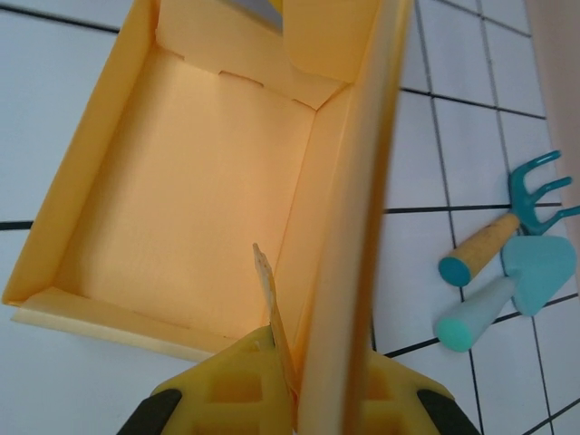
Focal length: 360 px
<question>Compared with the box at <212, 149>, which side is the wooden handle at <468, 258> on in the image, left or right?</question>
<answer>right</answer>
<question>In the wrist camera image, does the pale blue plastic trowel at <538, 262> need to be moved right or left to be at the box at <212, 149>?</question>
<answer>left</answer>
<question>Would you say the wooden handle is narrower than 57mm?</question>
<answer>Yep.</answer>
<question>compared to the pale blue plastic trowel, is the box at <212, 149> farther from or closer to the camera?</question>
<answer>closer</answer>
